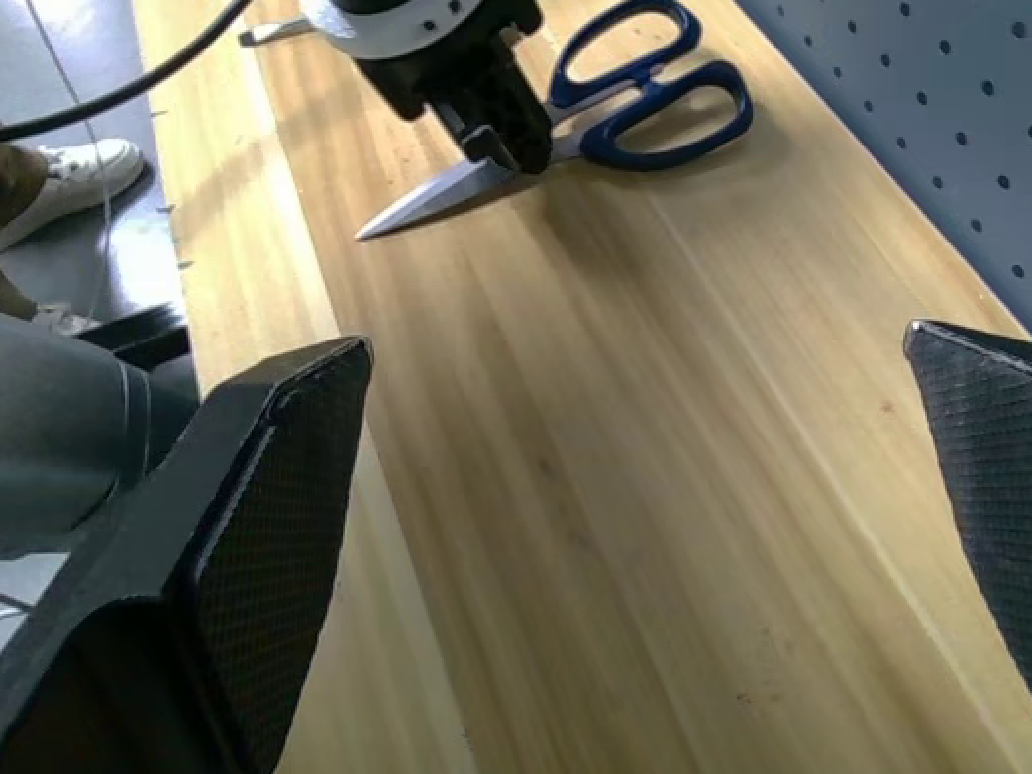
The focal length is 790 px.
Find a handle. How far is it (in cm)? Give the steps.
Location: (599, 145)
Opposite edges: (581, 145), (749, 99)
Size in the image = √((749 - 581)² + (145 - 99)²) = 174 px
Real size ≈ 7.7 cm
Depth = focal length · real size / size in the image = 790 · 7.7 / 174 = 35.0 cm
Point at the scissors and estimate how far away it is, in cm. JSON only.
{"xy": [452, 191], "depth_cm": 32.6}
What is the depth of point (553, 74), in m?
0.364
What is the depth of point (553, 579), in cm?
24.0
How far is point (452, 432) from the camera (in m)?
0.268
